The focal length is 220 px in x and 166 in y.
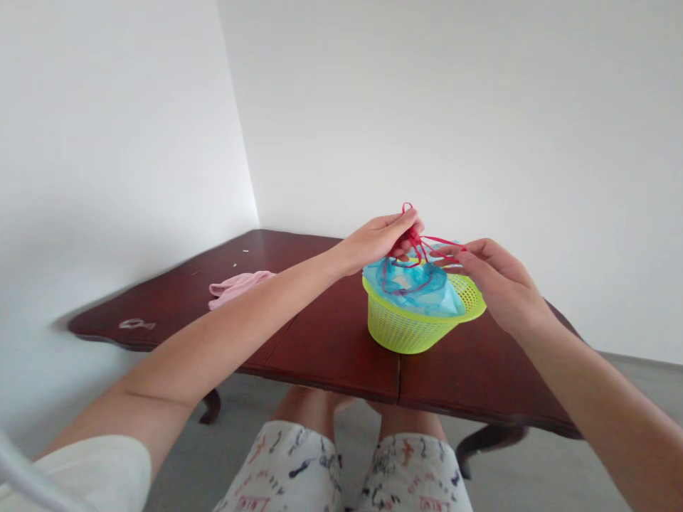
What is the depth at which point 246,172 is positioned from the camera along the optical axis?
110.6 cm

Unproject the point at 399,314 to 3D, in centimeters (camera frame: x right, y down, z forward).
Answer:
(10.9, 14.4, 40.5)

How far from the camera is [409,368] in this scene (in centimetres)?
49.6

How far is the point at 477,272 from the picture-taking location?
0.24m

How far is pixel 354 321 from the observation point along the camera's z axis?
2.060 ft

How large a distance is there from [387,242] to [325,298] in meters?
0.49

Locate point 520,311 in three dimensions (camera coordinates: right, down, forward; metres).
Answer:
(0.180, 0.074, 0.210)

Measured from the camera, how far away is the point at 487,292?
22.8cm

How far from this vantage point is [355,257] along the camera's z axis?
267 mm

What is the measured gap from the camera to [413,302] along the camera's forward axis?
345 millimetres

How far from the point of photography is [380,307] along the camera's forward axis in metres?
0.44

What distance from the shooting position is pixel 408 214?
0.922 ft

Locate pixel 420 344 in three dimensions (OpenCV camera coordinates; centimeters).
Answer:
(17.4, 25.6, 47.3)
